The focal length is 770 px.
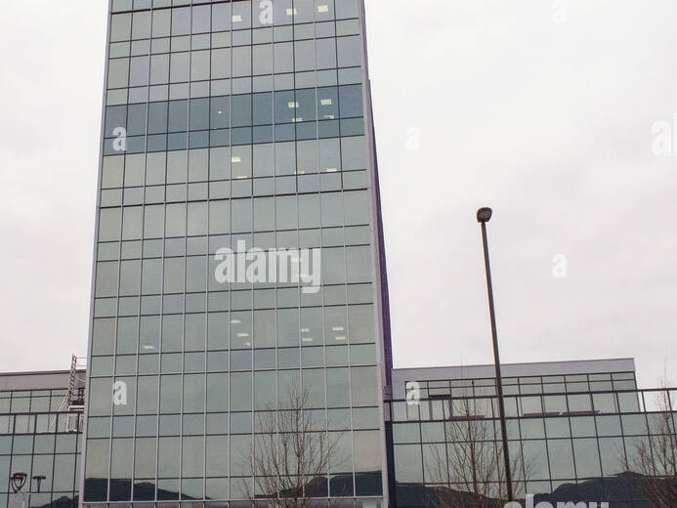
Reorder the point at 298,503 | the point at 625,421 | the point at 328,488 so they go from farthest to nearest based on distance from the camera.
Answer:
the point at 625,421, the point at 328,488, the point at 298,503

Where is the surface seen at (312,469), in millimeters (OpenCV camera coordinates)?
(-1284, 10393, 36440)

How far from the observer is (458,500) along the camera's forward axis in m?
38.3

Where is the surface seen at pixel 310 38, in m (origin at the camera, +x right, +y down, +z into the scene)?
(-1.82, -12.96, 47.65)

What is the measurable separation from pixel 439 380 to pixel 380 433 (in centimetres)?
2166

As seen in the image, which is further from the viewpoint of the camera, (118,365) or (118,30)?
(118,30)

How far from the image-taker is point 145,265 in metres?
42.6

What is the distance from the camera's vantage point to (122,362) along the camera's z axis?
1586 inches

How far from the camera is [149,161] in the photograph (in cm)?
4524

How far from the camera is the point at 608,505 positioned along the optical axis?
41629mm

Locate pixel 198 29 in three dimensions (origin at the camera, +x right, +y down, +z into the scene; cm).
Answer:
(-884, -1401, 4877)

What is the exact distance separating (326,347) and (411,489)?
32.1ft

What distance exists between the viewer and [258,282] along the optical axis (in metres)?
41.9

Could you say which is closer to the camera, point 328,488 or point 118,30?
point 328,488

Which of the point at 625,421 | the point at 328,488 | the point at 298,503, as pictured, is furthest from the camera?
the point at 625,421

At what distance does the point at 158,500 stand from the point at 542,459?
827 inches

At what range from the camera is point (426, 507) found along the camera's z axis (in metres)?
41.9

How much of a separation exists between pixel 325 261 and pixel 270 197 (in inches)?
202

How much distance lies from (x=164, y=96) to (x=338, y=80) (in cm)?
1062

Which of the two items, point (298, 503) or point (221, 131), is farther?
point (221, 131)

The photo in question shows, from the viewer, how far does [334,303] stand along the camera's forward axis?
41009mm

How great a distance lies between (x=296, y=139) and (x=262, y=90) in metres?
3.98

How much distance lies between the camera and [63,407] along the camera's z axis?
54726mm
